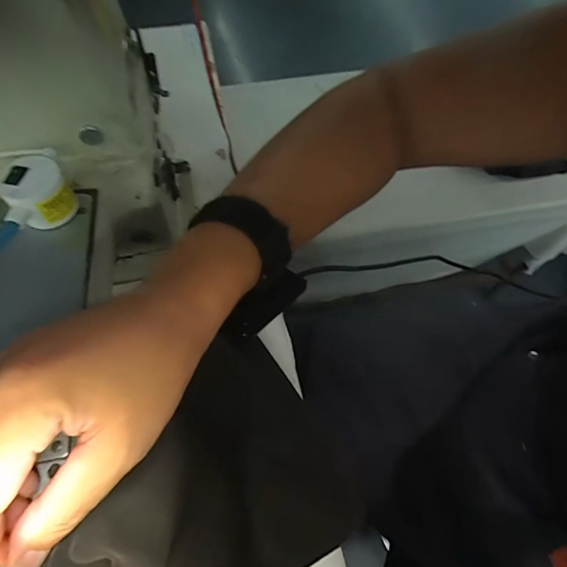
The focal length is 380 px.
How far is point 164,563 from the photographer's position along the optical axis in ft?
0.578

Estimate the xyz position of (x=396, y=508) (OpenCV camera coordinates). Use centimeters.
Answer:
(12.7, 25.2, 44.0)

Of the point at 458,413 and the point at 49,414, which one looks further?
the point at 458,413

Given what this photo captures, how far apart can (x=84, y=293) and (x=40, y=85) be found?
0.433 feet

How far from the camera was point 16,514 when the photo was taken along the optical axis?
0.165m

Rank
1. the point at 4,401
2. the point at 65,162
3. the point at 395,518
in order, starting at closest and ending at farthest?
the point at 4,401 → the point at 65,162 → the point at 395,518

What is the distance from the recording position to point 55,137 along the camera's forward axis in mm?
255

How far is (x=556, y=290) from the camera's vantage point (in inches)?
49.40

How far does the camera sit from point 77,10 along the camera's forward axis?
20.8 centimetres

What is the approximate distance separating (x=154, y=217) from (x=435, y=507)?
42.5 centimetres

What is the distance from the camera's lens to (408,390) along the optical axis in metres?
0.471

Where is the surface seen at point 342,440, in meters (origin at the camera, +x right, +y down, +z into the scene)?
(0.072, 0.190, 0.471)

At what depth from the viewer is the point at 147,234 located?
327 millimetres

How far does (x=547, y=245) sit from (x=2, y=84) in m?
1.045

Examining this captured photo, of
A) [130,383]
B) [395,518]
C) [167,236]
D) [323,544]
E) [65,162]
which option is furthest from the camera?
[395,518]

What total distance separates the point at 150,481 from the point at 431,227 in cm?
66.0

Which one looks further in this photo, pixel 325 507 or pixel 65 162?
pixel 65 162

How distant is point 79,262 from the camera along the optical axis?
0.792ft

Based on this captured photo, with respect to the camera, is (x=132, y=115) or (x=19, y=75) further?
(x=132, y=115)

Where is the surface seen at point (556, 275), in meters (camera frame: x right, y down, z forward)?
(0.864, -0.026, 1.222)

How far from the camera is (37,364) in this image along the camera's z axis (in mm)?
143

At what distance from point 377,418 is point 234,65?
89.83 inches

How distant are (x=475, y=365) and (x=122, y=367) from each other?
41.8 centimetres
